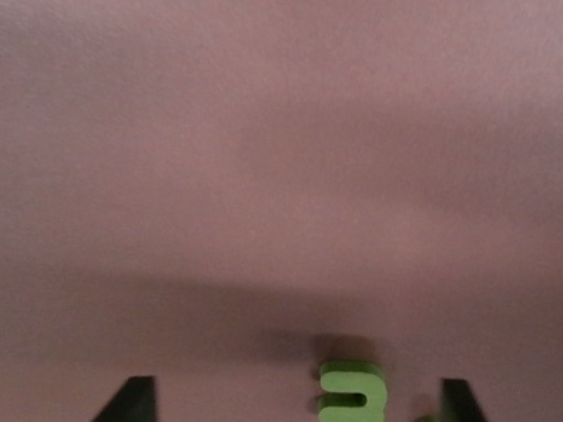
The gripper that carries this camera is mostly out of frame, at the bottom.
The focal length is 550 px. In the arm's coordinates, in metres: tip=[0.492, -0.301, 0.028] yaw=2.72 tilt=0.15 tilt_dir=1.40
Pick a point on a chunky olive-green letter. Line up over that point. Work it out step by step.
Chunky olive-green letter: pixel (351, 392)
Where the gripper would land: (299, 354)
Offset right in the picture ≈ 0.019 m
Offset up in the picture ≈ -0.018 m
Picture right, in the arm's axes = (cos(yaw), sin(yaw)) = (cos(2.72), sin(2.72)) = (-0.912, 0.409)
Picture up, in the arm's axes = (-sin(yaw), cos(yaw)) = (-0.409, -0.912)
Move = offset right × picture right + offset up × picture up = 0.019 × (-0.912, 0.409) + (-0.018) × (-0.409, -0.912) = (-0.010, 0.024) m
Target = tip + move = (0.492, -0.301) + (-0.010, 0.024) = (0.482, -0.277) m
Length of the move = √((-0.010)² + 0.024²) = 0.026 m
Lined up before the move (within 0.02 m)? 0.026 ≥ 0.02, so no
